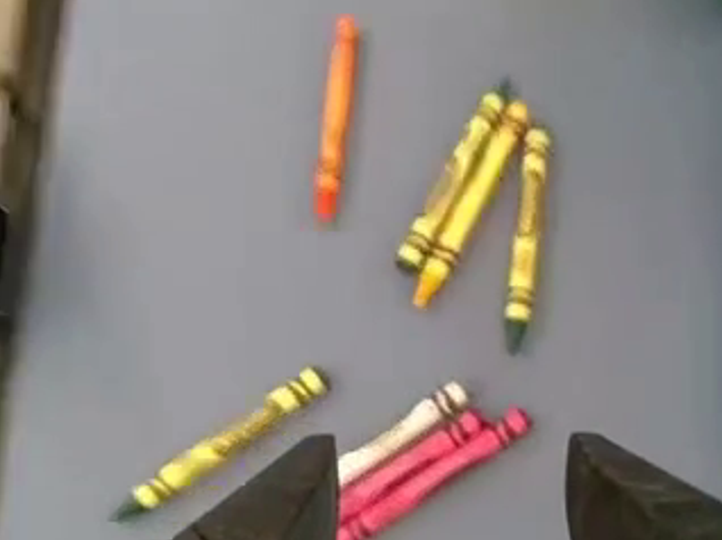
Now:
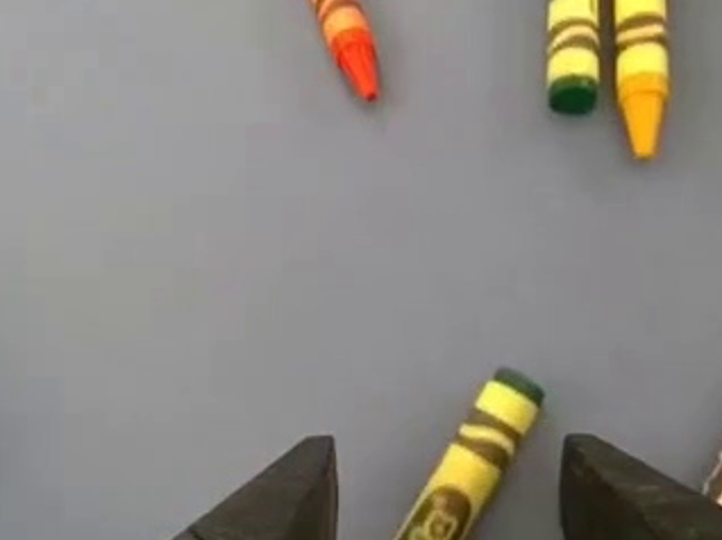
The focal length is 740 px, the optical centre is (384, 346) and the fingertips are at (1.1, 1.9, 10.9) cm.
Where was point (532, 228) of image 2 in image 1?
[361, 314]
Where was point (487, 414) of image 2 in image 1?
[302, 380]
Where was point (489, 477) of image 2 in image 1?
[292, 404]
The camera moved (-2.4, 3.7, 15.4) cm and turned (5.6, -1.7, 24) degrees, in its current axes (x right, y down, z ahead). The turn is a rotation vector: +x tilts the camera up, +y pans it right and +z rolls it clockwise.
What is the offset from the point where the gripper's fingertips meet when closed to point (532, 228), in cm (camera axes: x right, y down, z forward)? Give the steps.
In image 1: (361, 314)
Lens distortion: small
Corrected for the turn = (361, 314) rotated by (-5.6, 1.7, -24) degrees = (386, 392)
Disparity in y = 392 − 228 = 164 px
Pixels from centre = 392 − 346 = 46 px
Depth = (focal length × move down − pixels from centre × move ahead) / disparity = (740 × 3.7 − 46 × 15.4) / 164 = (2738 − 708.4) / 164 = 2029.6 / 164 = 12.4 cm
Right of the camera = (x − centre x) × depth / focal length = (532 − 384) × 12.4 / 740 = 2.5 cm
Down from the camera = (y − centre y) × depth / focal length = (228 − 346) × 12.4 / 740 = -2.0 cm
Offset = (right, down, depth) − fingertips = (2.5, -2.0, 12.4) − (1.1, 1.9, 10.9) = (1.4, -3.9, 1.5) cm
Between the fingers? no
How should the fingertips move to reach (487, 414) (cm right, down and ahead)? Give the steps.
In image 1: (302, 380)
Lens distortion: small
Corrected for the turn = (302, 380) rotated by (-5.6, 1.7, -24) degrees = (359, 477)
Disparity in x = 359 − 487 = -128 px
Pixels from centre = 359 − 384 = -25 px
Depth = (focal length × move right − pixels from centre × move ahead) / disparity = (740 × (-2.4) − (-25) × 15.4) / (-128) = (-1776 − (-385)) / (-128) = -1391 / (-128) = 10.9 cm
Right of the camera = (x − centre x) × depth / focal length = (487 − 384) × 10.9 / 740 = 1.5 cm
Down from the camera = (y − centre y) × depth / focal length = (414 − 346) × 10.9 / 740 = 1.0 cm
Offset = (right, down, depth) − fingertips = (1.5, 1.0, 10.9) − (1.1, 1.9, 10.9) = (0.4, -0.9, 0.0) cm
Between the fingers? yes
